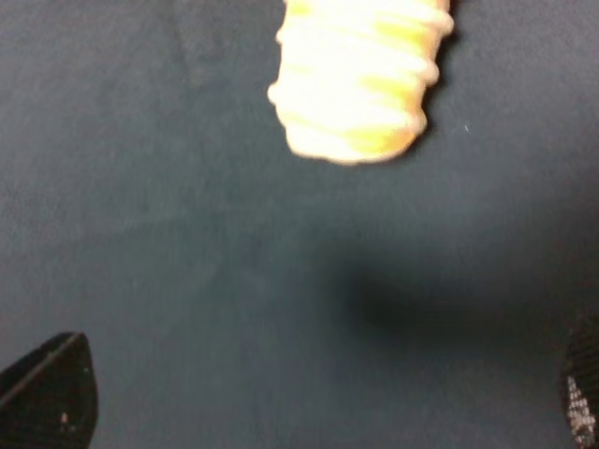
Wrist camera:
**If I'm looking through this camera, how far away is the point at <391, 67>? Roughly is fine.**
22 cm

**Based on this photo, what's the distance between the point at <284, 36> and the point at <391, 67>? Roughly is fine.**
5 cm

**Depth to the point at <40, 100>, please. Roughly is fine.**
26 cm

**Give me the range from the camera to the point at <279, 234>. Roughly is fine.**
27 cm

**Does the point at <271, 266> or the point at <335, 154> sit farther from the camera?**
The point at <271, 266>

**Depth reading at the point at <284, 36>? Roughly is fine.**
23 cm

